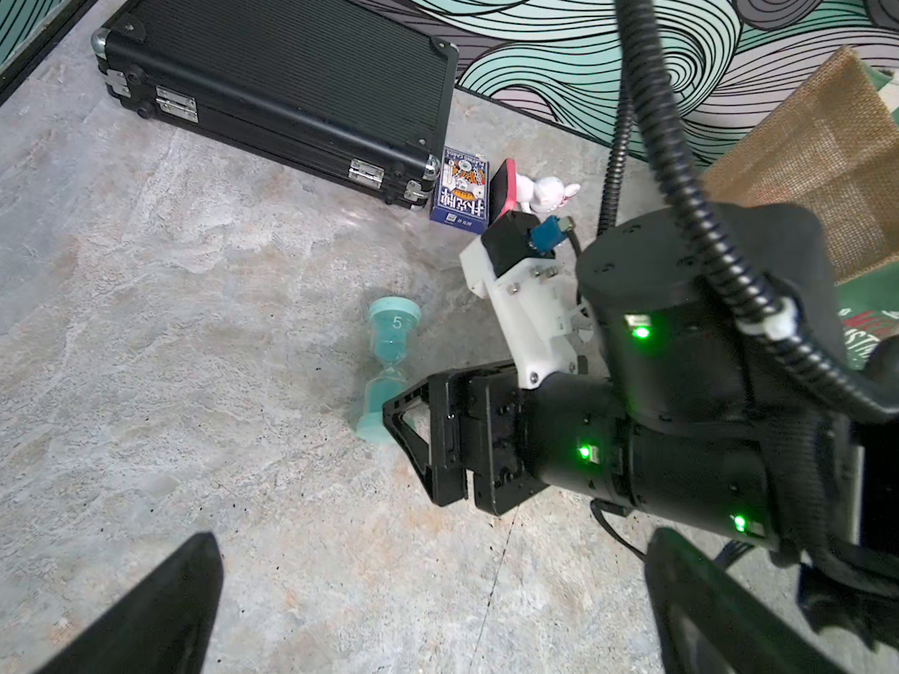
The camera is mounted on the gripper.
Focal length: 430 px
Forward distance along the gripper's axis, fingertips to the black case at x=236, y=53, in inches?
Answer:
The approach-axis offset between the TCP and the black case at x=236, y=53 is 14.4 inches.
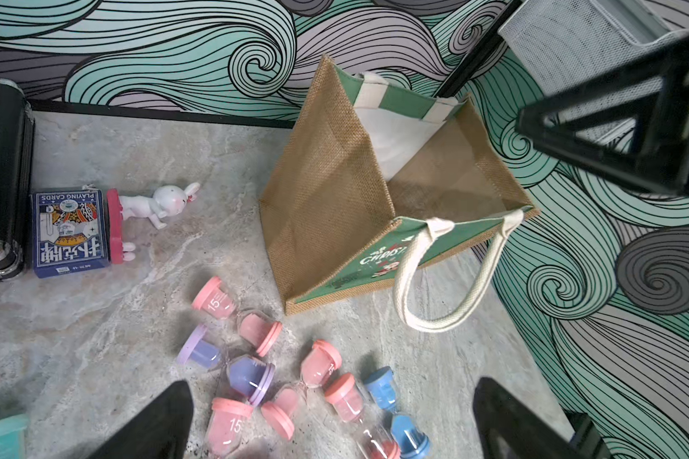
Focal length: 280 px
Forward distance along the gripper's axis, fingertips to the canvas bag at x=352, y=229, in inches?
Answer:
The approach-axis offset between the TCP and the canvas bag at x=352, y=229 is 6.9 inches.
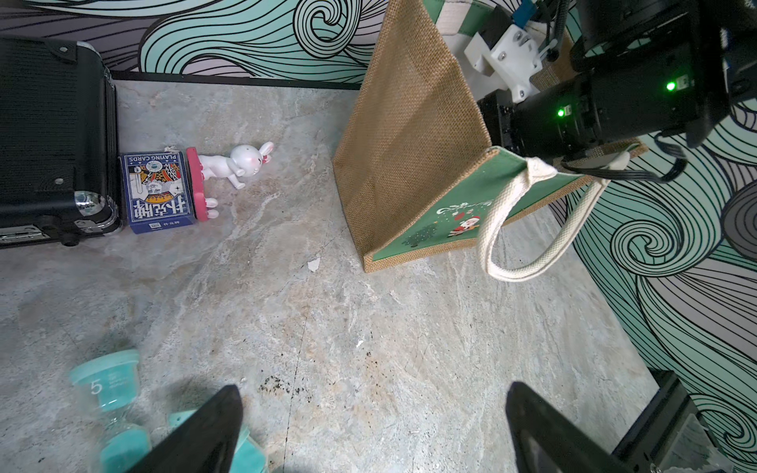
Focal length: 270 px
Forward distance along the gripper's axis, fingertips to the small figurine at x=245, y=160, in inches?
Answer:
The approach-axis offset between the TCP and the small figurine at x=245, y=160 is 11.1 inches.
